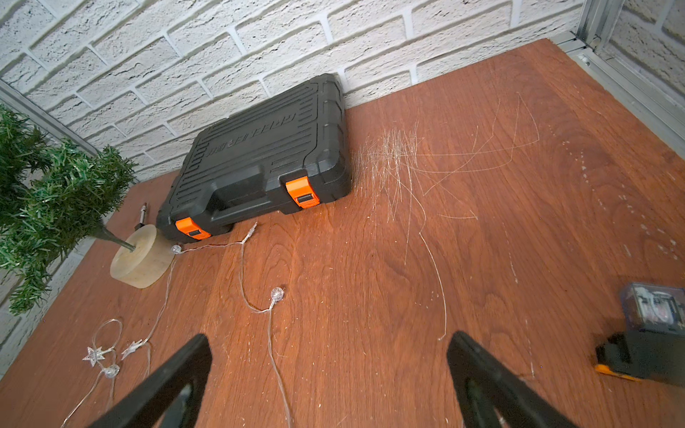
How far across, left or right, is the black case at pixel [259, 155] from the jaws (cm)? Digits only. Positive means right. -12.3
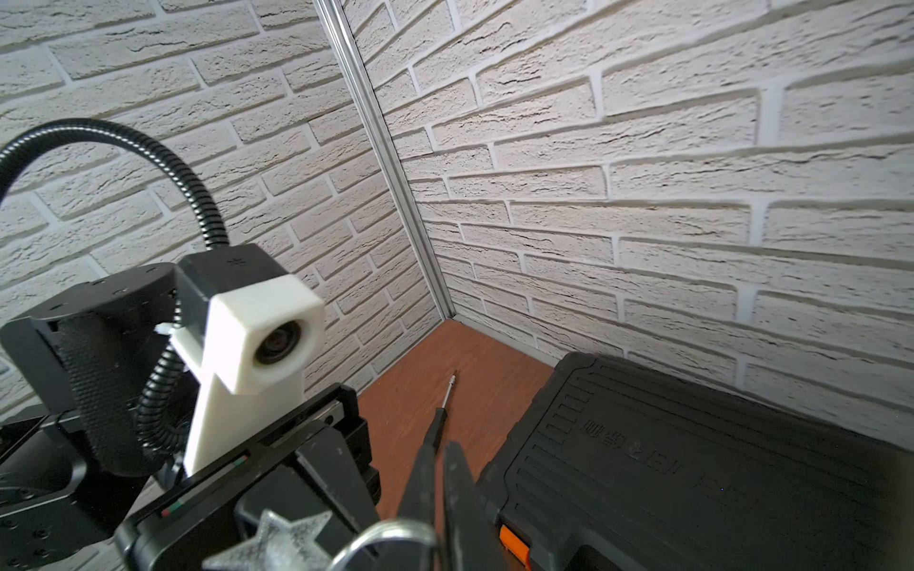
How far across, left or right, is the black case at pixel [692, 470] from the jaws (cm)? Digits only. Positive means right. 26.4
